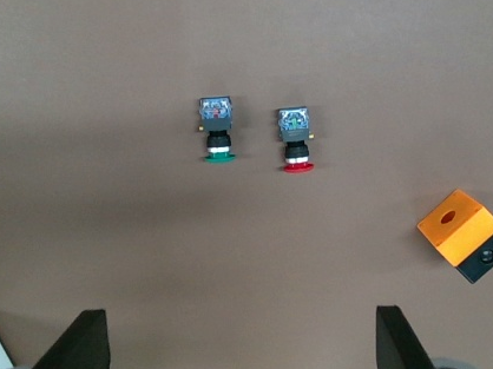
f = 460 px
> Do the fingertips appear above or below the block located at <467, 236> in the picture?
below
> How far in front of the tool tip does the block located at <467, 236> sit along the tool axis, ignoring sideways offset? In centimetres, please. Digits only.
33.4
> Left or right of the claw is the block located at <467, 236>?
right
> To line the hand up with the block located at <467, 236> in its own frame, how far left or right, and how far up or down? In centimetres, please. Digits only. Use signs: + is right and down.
23.1, 7.7
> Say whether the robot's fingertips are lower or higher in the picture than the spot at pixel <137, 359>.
higher
